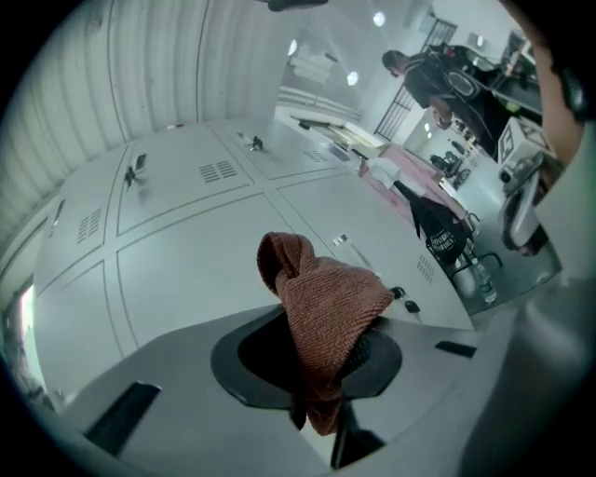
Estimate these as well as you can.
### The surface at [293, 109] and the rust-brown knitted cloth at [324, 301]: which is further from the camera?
Farther: the surface at [293, 109]

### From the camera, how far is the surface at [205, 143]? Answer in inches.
Roughly 15.4 inches.

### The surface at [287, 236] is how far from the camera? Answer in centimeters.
Somewhere near 10.0 centimeters.

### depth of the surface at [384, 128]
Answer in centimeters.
The depth is 377.7 centimeters.

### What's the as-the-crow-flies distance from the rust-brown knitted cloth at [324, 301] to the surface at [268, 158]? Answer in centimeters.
Estimated: 45.0 centimeters.

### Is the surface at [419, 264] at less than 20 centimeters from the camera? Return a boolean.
false

